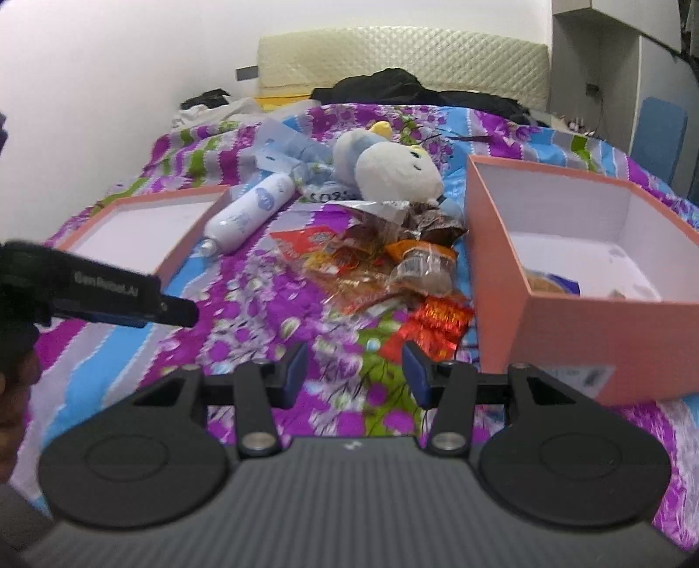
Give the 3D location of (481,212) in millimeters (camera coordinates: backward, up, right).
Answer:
(-317, 60, 132)

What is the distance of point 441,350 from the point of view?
10.82 inches

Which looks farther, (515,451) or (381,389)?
(381,389)

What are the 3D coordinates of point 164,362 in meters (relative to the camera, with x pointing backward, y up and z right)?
(-0.261, -0.088, -0.182)

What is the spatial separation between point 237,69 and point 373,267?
213.8cm

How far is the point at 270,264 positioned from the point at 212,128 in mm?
647

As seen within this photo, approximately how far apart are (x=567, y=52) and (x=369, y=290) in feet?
7.105

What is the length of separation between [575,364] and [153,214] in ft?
2.333

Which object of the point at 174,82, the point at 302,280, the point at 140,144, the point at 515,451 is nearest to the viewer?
the point at 515,451

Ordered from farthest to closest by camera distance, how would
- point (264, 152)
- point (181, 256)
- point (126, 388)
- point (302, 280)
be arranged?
point (264, 152), point (181, 256), point (302, 280), point (126, 388)

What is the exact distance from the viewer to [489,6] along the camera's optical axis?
1352 millimetres

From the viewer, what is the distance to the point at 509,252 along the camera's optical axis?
204 millimetres

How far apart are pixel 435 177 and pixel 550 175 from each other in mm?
188

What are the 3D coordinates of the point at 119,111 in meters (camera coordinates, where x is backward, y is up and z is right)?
(-1.151, 0.788, -1.171)

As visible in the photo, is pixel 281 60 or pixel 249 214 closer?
pixel 249 214

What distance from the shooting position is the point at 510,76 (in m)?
1.519

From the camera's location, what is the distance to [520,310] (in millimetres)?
169

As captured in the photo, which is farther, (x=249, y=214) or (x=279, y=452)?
(x=249, y=214)

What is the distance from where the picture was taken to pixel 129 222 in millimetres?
545

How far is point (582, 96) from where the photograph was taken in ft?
4.882

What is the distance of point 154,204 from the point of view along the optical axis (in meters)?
0.600

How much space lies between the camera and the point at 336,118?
681 mm

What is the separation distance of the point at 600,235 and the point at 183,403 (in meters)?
0.595
